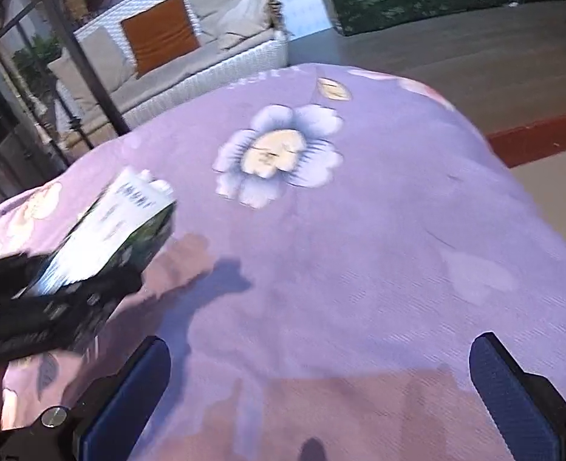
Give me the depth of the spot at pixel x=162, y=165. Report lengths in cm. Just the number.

43.0

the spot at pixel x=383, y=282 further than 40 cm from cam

nope

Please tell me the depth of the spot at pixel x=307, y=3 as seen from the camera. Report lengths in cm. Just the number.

225.4

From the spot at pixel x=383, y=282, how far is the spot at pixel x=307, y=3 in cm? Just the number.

260.2

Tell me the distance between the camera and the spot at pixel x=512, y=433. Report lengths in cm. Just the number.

7.0

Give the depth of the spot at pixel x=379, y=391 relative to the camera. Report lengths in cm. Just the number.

16.0

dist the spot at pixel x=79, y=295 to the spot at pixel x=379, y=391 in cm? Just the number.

16.2

